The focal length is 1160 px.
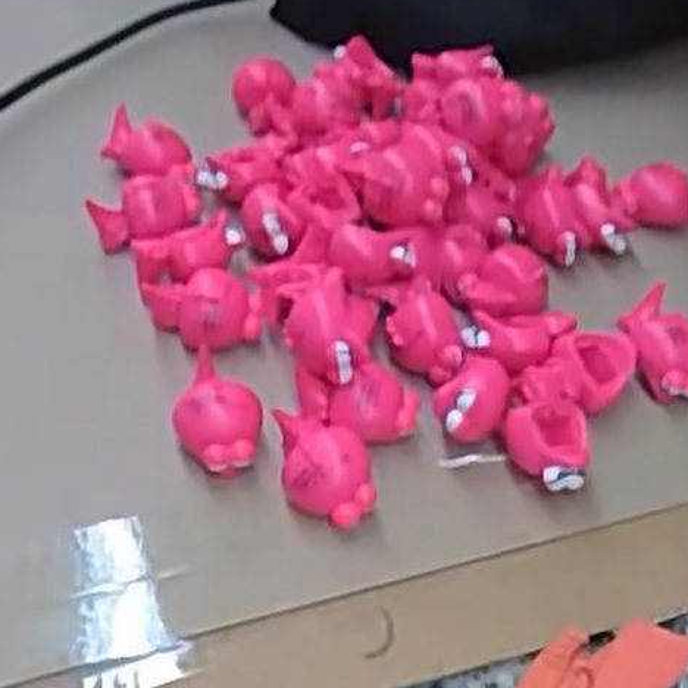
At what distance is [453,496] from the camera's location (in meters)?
0.346

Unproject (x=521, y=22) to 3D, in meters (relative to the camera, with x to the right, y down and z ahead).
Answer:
(0.074, -0.134, 0.479)

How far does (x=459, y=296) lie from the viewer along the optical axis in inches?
15.30

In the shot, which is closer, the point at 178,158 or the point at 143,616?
the point at 143,616

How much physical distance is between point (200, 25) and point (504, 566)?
291 mm

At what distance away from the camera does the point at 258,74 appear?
45.1cm

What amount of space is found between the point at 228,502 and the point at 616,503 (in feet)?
0.381

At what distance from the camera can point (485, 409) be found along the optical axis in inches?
13.44

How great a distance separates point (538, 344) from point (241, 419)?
9.6cm

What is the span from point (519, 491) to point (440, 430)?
0.031m

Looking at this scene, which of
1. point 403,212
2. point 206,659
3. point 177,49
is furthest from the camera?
point 177,49

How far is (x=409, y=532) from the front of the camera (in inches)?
13.13

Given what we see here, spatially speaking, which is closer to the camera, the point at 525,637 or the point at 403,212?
the point at 525,637

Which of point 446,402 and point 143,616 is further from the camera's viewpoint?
point 446,402

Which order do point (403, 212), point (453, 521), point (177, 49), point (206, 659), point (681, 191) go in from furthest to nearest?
point (177, 49)
point (681, 191)
point (403, 212)
point (453, 521)
point (206, 659)

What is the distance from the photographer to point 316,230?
37.8 cm

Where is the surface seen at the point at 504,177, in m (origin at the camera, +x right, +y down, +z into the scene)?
(0.058, -0.060, 0.413)

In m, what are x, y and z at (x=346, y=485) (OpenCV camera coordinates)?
(0.001, 0.040, 0.326)

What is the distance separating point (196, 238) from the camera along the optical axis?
39.0 cm

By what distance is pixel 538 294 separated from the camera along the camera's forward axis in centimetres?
38.1

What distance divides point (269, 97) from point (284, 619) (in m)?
0.218

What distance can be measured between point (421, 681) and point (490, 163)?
0.188 metres

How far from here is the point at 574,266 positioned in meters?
0.410
